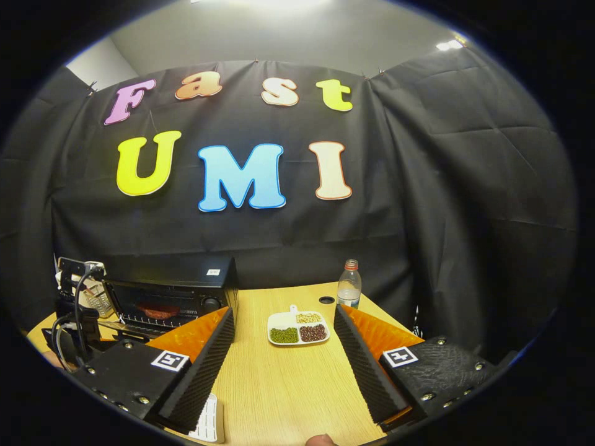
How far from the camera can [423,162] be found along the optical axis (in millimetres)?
728

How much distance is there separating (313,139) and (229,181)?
412mm

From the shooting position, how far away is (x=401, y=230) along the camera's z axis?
860mm

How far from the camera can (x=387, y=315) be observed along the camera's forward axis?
0.48m

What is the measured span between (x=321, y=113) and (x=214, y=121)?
49.4cm

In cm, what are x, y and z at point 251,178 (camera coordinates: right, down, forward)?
(-17.6, -19.5, 73.6)

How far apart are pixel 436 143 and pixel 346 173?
461 mm

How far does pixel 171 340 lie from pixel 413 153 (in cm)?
102.8

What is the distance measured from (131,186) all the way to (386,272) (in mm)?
1216

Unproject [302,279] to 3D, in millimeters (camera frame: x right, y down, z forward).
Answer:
(24, 257, 778)

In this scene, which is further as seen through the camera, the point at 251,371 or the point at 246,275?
the point at 246,275

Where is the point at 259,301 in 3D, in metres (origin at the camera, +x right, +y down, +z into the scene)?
(-0.128, 0.307, 0.629)

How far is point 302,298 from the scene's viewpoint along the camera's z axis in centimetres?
65.0

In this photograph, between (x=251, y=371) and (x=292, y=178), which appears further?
(x=292, y=178)

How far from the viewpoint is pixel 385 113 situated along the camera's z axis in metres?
0.89

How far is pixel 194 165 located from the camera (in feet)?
2.25

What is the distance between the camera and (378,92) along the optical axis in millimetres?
905

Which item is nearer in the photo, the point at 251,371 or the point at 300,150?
the point at 251,371

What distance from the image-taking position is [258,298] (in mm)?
648

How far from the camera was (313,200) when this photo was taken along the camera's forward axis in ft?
2.60

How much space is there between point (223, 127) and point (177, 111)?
265 millimetres
